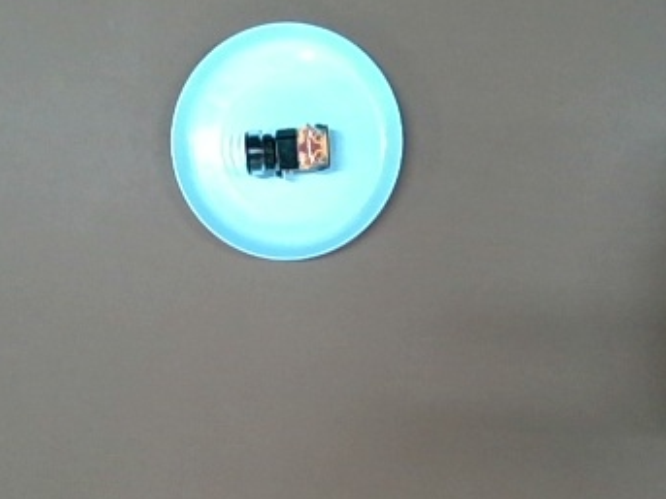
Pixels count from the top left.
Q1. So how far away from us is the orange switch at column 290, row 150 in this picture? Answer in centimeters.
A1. About 60.4 cm

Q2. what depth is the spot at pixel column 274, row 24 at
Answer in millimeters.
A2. About 626 mm

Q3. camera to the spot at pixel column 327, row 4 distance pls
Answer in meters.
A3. About 0.626 m

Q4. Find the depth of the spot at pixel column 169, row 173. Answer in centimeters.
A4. About 63.3 cm

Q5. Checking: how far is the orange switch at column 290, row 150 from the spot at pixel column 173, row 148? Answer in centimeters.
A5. About 9.4 cm

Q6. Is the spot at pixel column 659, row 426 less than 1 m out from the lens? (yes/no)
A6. Yes

